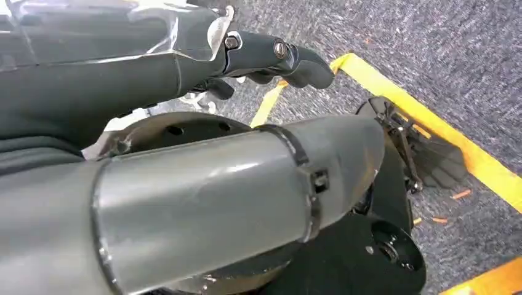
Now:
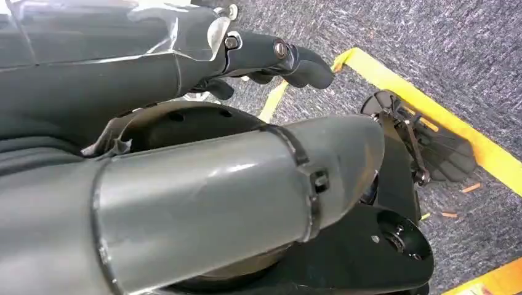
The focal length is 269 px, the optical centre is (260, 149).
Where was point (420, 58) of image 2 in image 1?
[413, 66]
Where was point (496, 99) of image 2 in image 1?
[486, 108]
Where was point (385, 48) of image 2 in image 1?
[379, 54]
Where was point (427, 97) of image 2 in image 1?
[420, 104]
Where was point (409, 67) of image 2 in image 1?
[402, 74]
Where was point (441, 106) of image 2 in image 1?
[434, 113]
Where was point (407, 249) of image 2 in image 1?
[400, 258]
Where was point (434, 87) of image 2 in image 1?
[427, 95]
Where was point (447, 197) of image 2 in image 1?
[437, 203]
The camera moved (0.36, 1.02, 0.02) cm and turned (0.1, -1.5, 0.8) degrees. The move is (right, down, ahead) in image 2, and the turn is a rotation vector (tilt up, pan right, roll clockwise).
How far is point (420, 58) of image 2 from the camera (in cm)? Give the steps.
Match in image 1: (413, 66)
Lens distortion: small
With the camera's turn undone = (413, 66) rotated by (-0.1, 1.5, -0.8) degrees = (421, 63)
Parallax in y = 63 - 58 = 5 px, too small to triangulate
Estimated depth ~ 55.7 cm
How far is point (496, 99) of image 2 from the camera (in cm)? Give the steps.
Match in image 1: (486, 108)
Lens distortion: small
With the camera's turn undone = (486, 108) rotated by (-0.1, 1.5, -0.8) degrees = (498, 104)
Parallax in y = 104 - 99 = 5 px, too small to triangulate
Estimated depth ~ 49.1 cm
